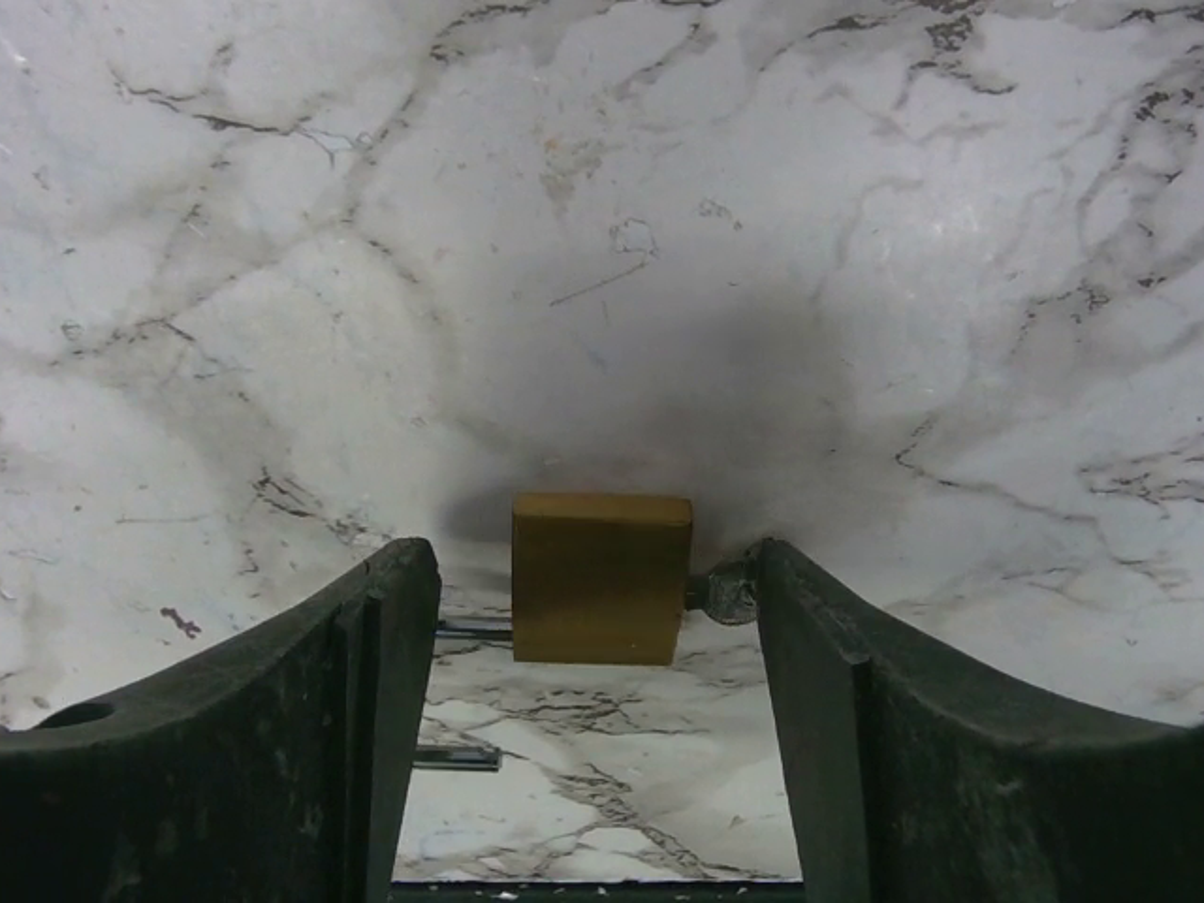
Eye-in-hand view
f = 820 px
Edge to edge, the small square brass padlock near column 599, row 544 spans 3 cm.
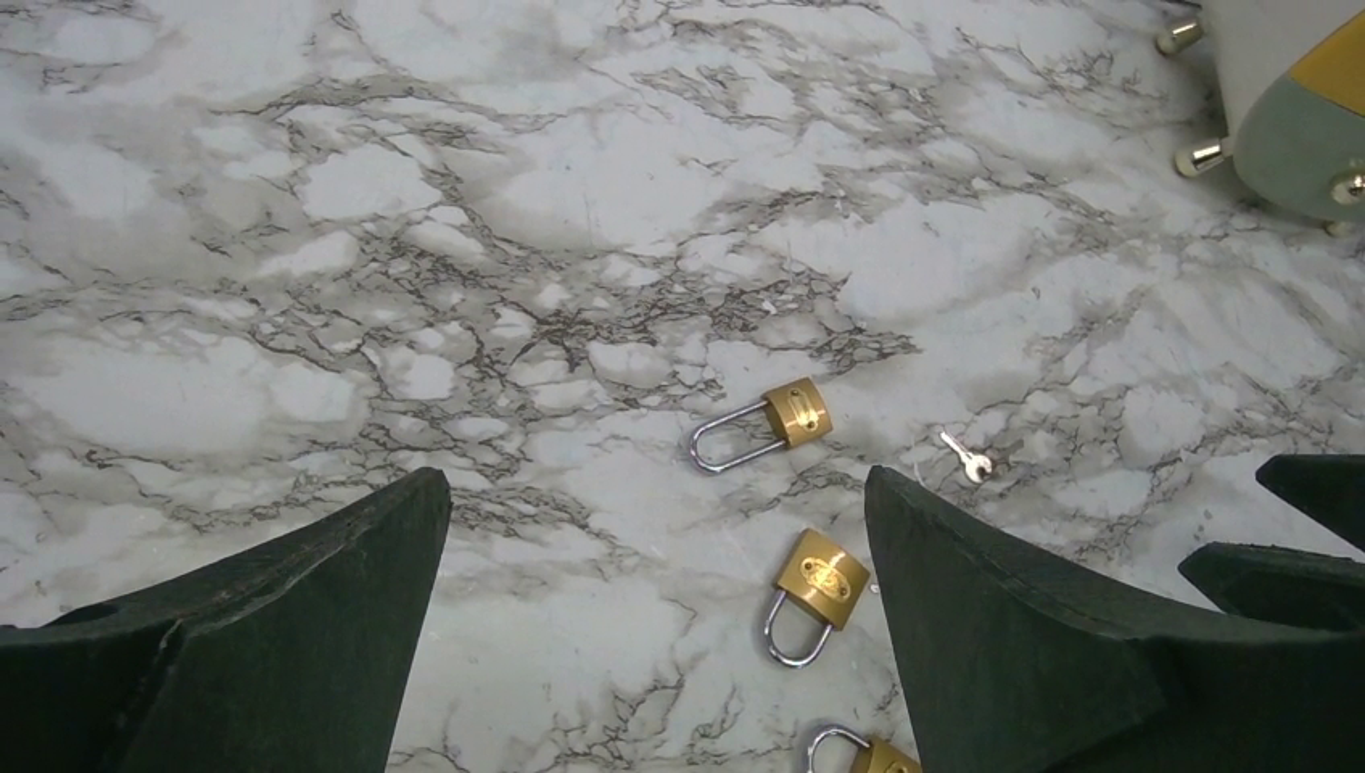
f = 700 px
Edge to edge, the brass padlock near column 821, row 580 spans 4 cm.
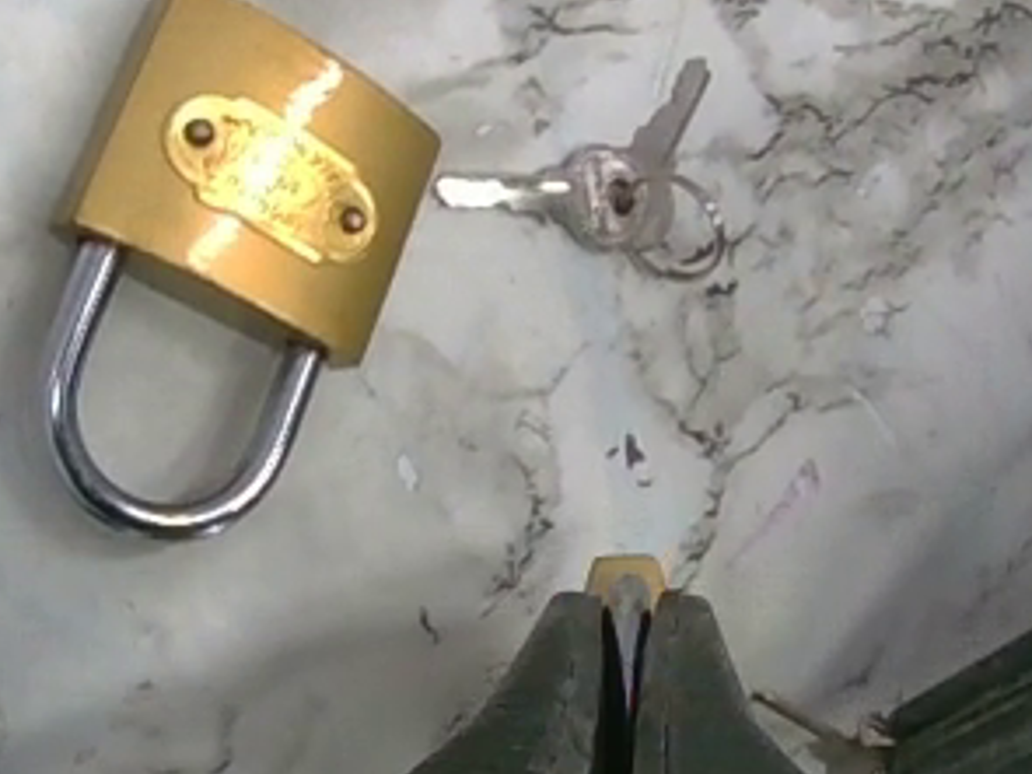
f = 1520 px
Edge to edge, the small brass padlock near column 253, row 169 spans 4 cm.
